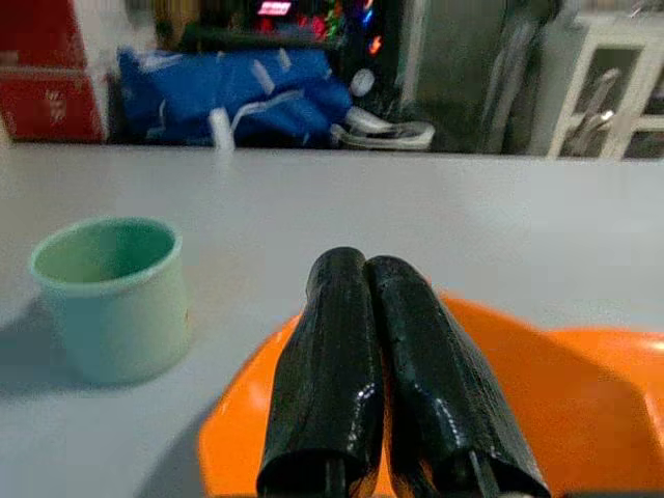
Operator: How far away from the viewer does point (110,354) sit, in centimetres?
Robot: about 24.4 cm
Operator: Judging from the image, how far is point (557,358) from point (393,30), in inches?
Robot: about 38.8 in
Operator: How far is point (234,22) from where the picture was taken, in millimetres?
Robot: about 1054 mm
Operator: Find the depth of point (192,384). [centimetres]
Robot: about 26.3 cm
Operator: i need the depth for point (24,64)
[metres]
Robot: about 0.607 m
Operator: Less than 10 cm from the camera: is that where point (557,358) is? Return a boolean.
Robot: false
